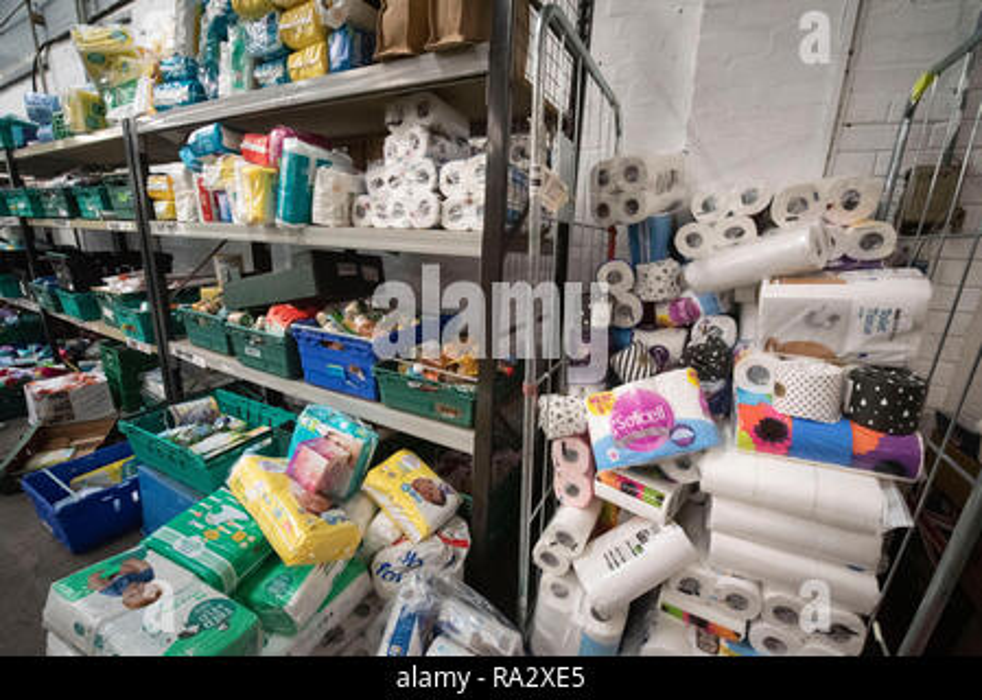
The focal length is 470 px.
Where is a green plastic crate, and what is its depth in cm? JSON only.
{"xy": [193, 462], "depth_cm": 110.9}
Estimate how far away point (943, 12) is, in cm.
98.7
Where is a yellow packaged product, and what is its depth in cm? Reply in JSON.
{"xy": [291, 515], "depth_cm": 84.6}
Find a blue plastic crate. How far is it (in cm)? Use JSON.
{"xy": [88, 508], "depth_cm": 126.3}
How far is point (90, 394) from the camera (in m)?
1.82
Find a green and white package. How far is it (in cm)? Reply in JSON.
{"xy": [147, 611], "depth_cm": 75.8}
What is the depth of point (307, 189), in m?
1.03
